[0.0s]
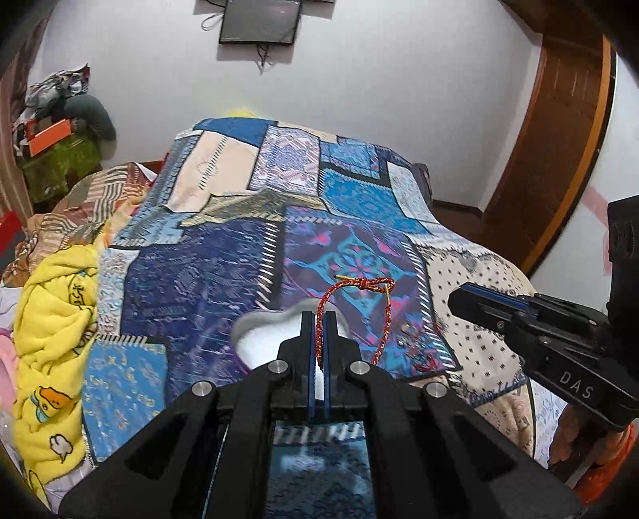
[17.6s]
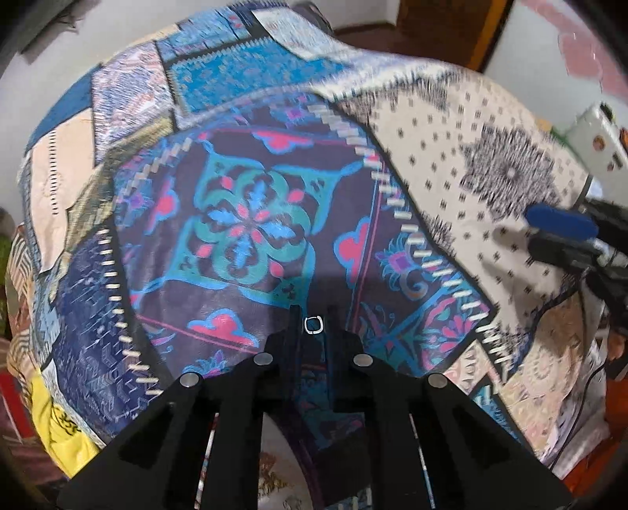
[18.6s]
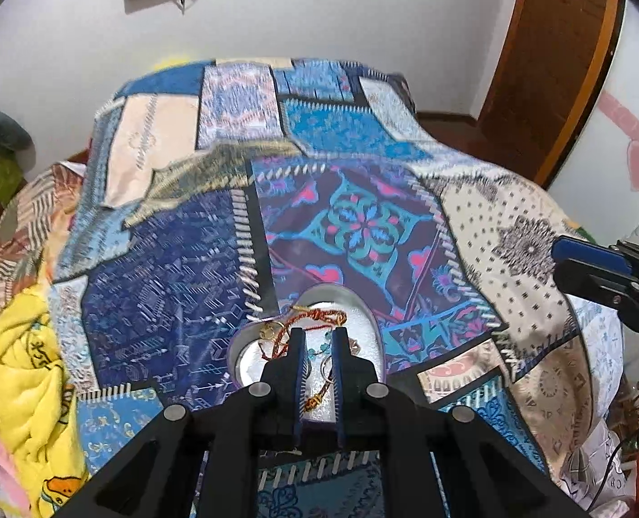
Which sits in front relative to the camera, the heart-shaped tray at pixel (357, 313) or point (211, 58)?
The heart-shaped tray at pixel (357, 313), by the look of it.
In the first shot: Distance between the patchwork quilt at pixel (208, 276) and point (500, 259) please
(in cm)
Straight line: 49.4 cm.
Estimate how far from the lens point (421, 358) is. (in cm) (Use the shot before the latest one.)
The depth is 12.8 cm.
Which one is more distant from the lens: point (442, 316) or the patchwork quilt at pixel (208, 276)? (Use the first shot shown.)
Point (442, 316) is the farther one.
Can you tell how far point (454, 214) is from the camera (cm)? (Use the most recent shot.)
I'd say 29.7 cm.
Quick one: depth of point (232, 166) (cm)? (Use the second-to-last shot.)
Estimated at 14.5 cm.
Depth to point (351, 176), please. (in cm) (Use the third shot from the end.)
Point (351, 176) sits about 67.0 cm away.
